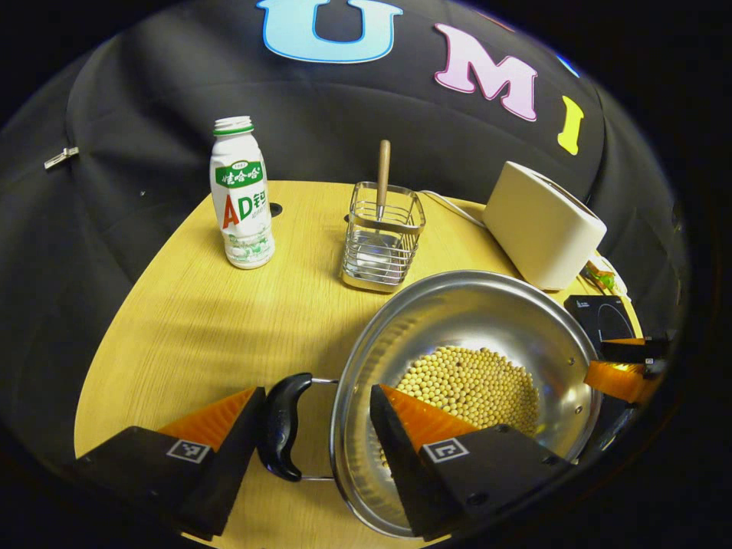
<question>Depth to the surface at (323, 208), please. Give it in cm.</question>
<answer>41</answer>
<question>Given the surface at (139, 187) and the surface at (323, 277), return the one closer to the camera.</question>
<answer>surface at (323, 277)</answer>
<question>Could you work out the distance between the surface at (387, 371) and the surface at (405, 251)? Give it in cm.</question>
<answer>13</answer>
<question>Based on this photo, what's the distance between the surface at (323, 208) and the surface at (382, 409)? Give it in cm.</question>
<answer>37</answer>
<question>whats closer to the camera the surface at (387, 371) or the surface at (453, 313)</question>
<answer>surface at (387, 371)</answer>
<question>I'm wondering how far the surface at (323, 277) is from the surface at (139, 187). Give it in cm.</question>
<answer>57</answer>
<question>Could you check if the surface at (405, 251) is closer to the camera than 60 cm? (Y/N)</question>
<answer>Y.</answer>
